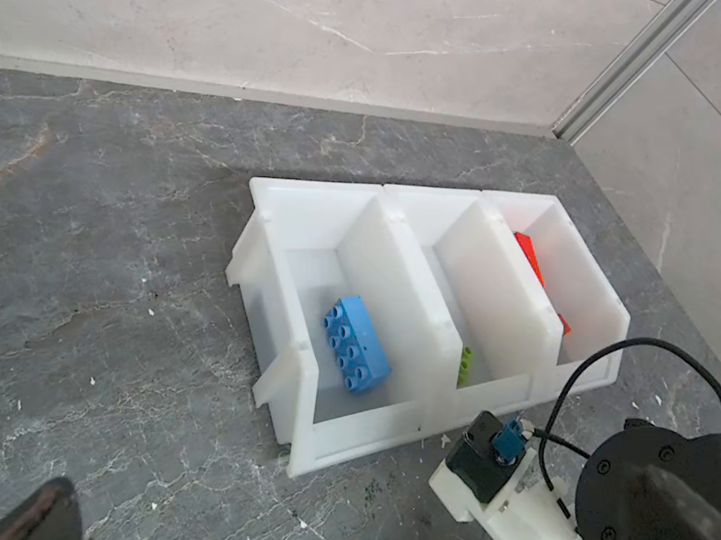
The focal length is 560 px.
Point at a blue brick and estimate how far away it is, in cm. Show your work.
Location: (348, 323)
Opposite edges: (338, 302), (372, 386)
Size in the image = sqrt((372 - 338)^2 + (386 - 302)^2) = 91 px
Actual size ≈ 6.5 cm
Depth = focal length * actual size / size in the image = 560 * 6.5 / 91 = 40.0 cm
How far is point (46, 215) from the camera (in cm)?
39.7
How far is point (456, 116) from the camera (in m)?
0.814
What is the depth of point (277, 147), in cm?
55.8
